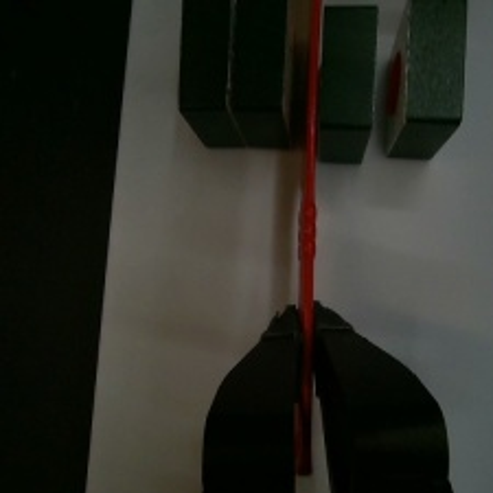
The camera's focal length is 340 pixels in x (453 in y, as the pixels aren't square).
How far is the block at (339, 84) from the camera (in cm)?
12.2
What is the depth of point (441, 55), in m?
0.12
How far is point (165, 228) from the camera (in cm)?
17.3
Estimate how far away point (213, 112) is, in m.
0.13
